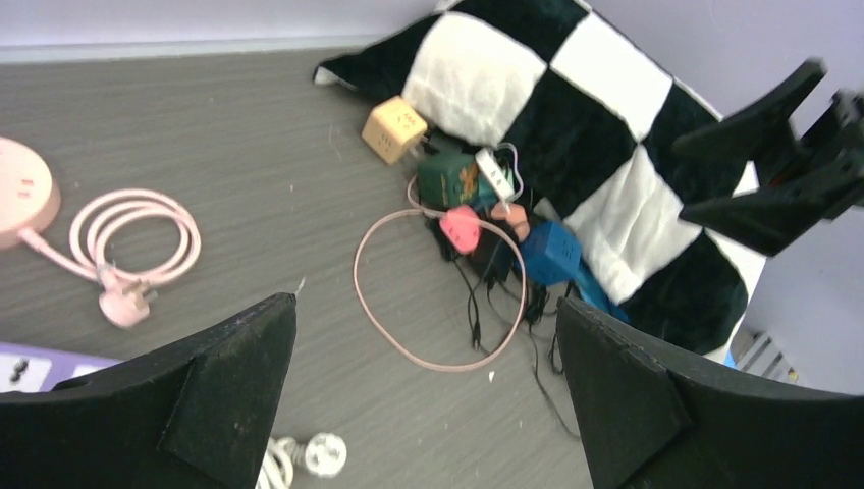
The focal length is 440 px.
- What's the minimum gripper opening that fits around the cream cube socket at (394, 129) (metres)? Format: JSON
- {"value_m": 0.072}
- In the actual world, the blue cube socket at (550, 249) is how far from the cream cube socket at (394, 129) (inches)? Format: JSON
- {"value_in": 9.7}
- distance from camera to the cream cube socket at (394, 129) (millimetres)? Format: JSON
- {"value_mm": 547}
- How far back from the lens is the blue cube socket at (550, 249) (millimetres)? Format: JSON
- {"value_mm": 554}
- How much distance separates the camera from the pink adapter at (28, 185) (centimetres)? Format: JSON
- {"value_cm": 37.7}
